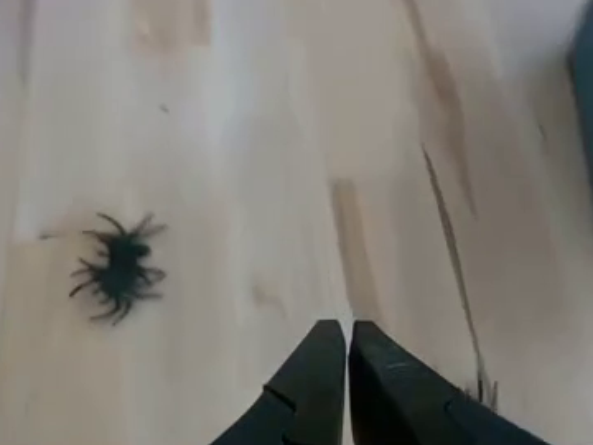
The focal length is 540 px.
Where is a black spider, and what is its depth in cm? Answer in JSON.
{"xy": [121, 279], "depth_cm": 20.7}
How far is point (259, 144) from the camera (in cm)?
23.4
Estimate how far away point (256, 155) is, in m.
0.232
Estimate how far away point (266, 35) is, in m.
0.259
